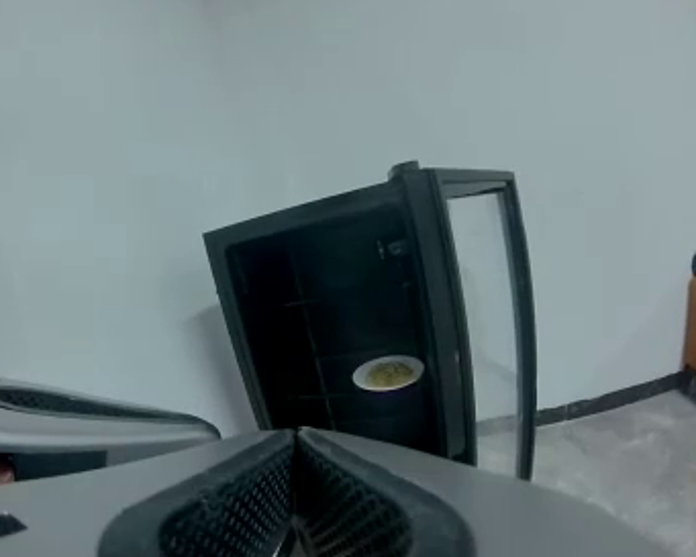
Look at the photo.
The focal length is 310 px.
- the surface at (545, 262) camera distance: 111.3 centimetres
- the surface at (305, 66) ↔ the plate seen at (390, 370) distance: 116.6 centimetres
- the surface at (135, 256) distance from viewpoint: 56.7 centimetres
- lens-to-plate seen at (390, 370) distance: 67.3 centimetres
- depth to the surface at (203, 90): 92.1 centimetres
